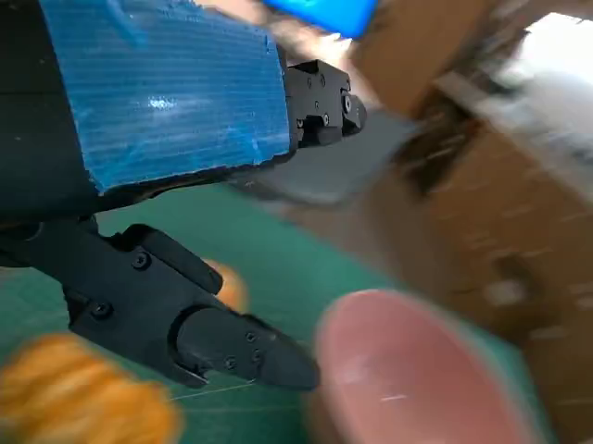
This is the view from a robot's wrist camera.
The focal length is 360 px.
At what distance from the camera does the point at column 408, row 22 appear? Use a full sentence.
From the viewpoint of this photo, the point at column 408, row 22 is 2.99 metres away.
Give the depth of the point at column 361, row 205 relative to the camera. Use a full sentence.
From the viewpoint of this photo, the point at column 361, row 205 is 2.42 metres away.
The point at column 555, row 256 and the point at column 408, row 22: distance? Use a full sentence.
The distance of the point at column 555, row 256 from the point at column 408, row 22 is about 2.23 metres.
